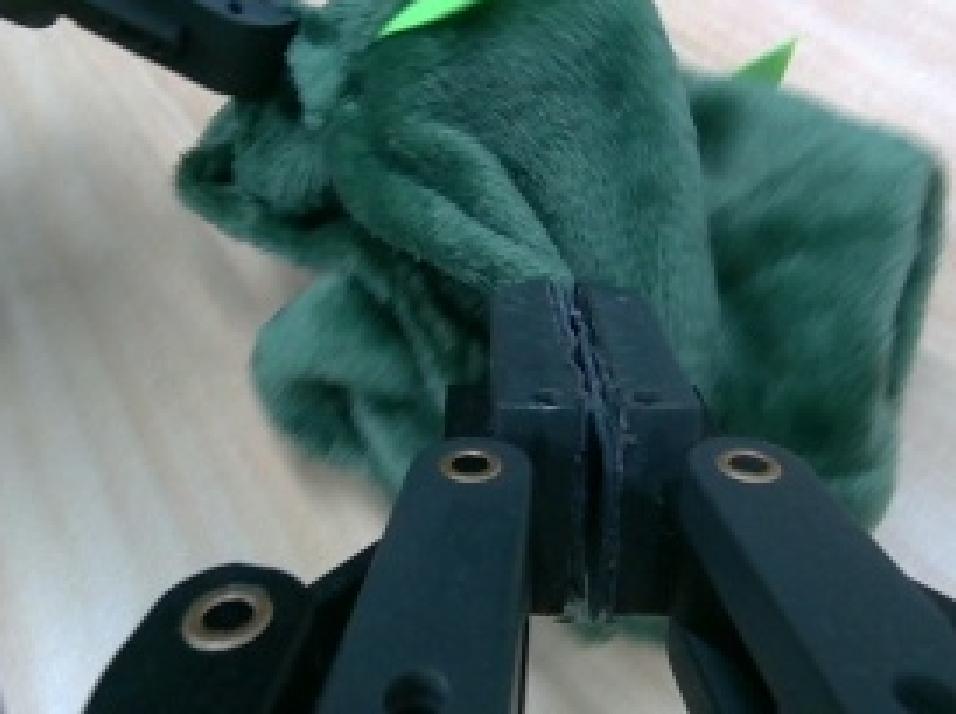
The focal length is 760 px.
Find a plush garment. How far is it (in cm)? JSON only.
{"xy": [527, 169], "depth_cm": 12.4}
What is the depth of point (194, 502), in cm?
19.4
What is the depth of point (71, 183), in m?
0.278
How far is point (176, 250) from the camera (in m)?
0.247
